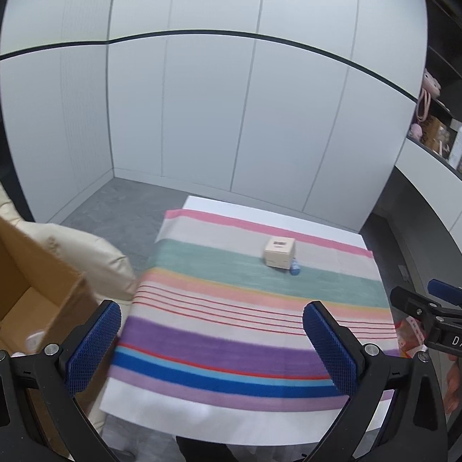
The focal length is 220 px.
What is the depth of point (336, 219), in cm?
121.8
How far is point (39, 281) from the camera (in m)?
0.30
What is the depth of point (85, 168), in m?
1.17
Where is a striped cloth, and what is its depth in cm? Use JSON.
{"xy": [213, 331], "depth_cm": 33.0}
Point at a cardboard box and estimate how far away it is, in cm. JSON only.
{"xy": [278, 252], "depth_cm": 40.2}
